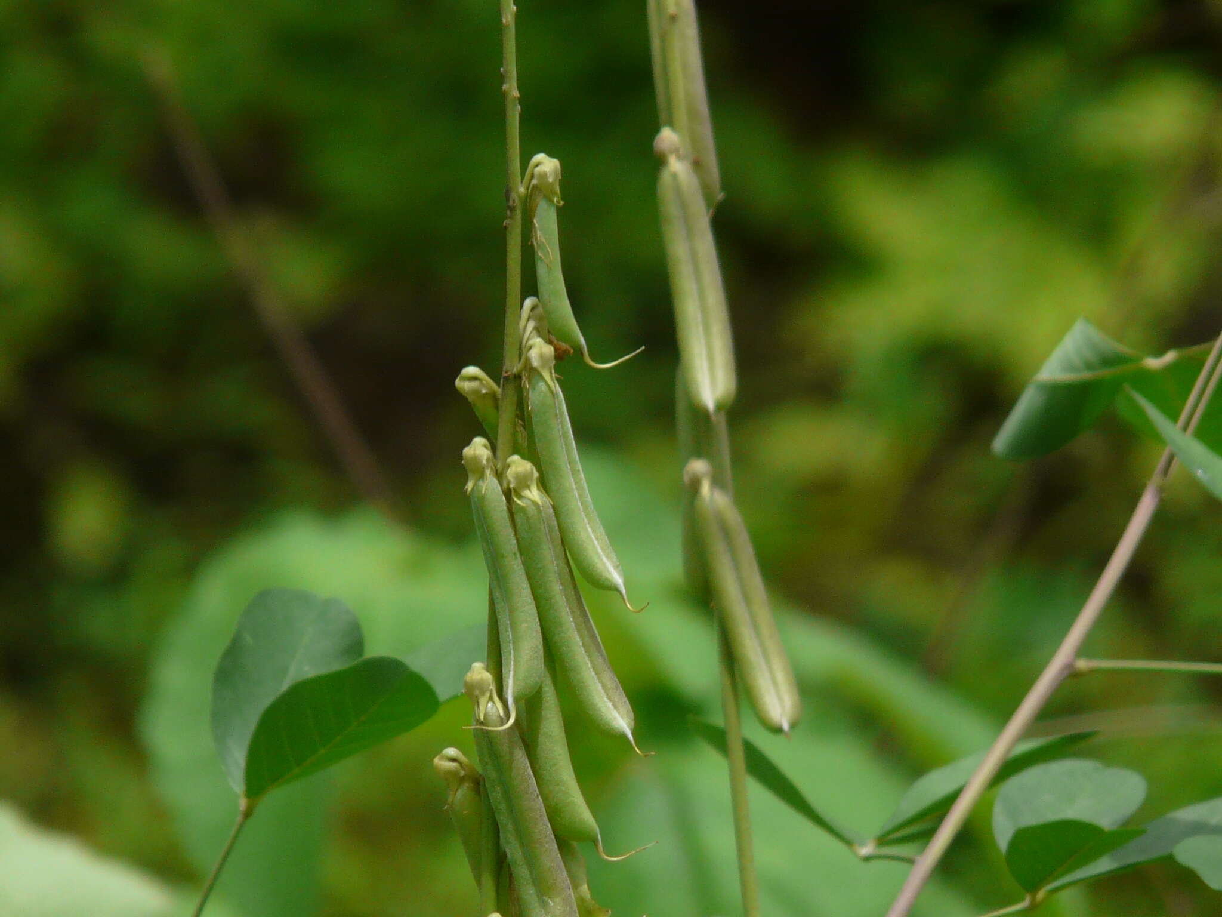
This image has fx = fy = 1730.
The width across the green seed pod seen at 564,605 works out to 0.6 cm.
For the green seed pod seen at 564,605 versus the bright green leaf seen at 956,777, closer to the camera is the green seed pod.
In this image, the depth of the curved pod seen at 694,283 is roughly 23.4 cm.
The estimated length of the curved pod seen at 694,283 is 3.8 cm.
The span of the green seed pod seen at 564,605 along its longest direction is 4.2 cm.
